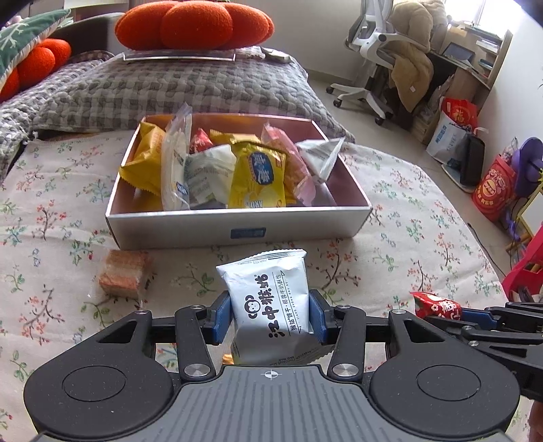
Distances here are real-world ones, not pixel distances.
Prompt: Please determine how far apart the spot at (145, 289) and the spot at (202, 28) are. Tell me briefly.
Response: I'd say 44.3 cm.

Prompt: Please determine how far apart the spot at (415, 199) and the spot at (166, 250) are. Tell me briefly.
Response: I'd say 38.4 cm.

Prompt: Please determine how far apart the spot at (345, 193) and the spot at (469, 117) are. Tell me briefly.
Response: I'd say 157.9 cm.

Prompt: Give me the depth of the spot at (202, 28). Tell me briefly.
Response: That's 33.2 cm.

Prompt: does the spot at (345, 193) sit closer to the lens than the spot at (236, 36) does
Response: yep

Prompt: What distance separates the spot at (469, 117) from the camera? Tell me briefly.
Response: 110.4 cm from the camera.

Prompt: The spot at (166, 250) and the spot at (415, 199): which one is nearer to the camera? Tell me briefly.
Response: The spot at (166, 250), it seems.

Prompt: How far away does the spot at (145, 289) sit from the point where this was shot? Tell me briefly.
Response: Maybe 19.3 cm.

